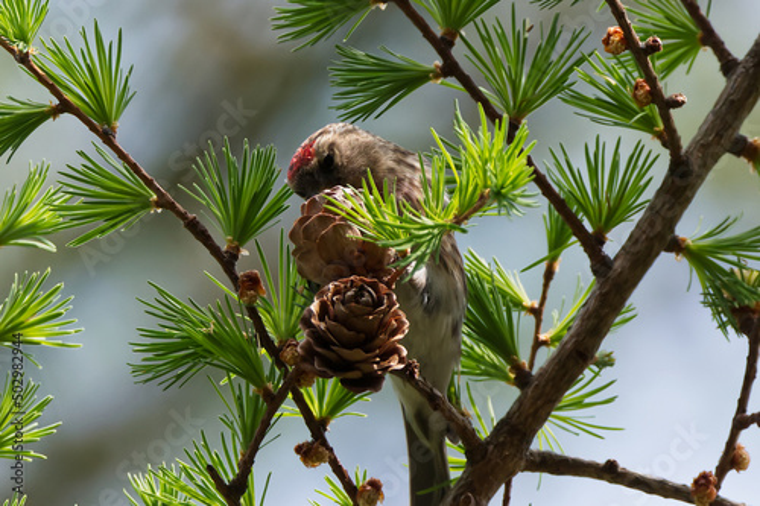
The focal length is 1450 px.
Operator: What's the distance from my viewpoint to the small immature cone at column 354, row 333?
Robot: 28.9 centimetres
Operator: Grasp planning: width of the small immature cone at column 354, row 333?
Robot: 2.3 centimetres
